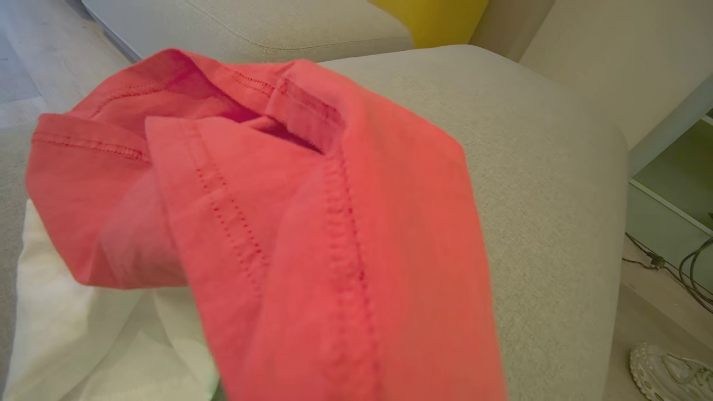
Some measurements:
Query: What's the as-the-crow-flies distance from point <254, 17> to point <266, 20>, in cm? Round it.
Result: ~3 cm
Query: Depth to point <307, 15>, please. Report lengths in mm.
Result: ~613 mm
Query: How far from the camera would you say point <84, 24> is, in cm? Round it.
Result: ~115 cm
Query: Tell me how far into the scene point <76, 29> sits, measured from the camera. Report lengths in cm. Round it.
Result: ~111 cm
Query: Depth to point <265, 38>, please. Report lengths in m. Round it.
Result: ~0.52 m
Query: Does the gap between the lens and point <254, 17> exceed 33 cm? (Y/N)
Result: Y
